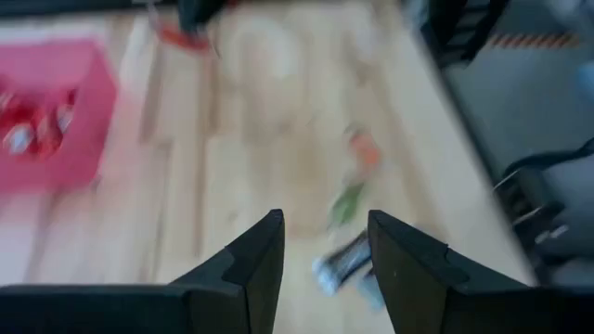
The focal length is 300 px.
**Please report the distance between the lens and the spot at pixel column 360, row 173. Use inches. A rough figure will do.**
14 inches or so.

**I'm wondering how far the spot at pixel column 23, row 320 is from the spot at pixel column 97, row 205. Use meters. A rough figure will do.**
My estimate is 0.35 meters.

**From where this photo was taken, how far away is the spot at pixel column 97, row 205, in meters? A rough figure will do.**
0.33 meters from the camera.

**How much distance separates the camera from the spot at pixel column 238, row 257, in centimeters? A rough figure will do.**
Roughly 7 centimeters.

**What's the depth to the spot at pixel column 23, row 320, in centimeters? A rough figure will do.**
Approximately 4 centimeters.

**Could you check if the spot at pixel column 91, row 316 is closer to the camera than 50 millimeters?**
yes

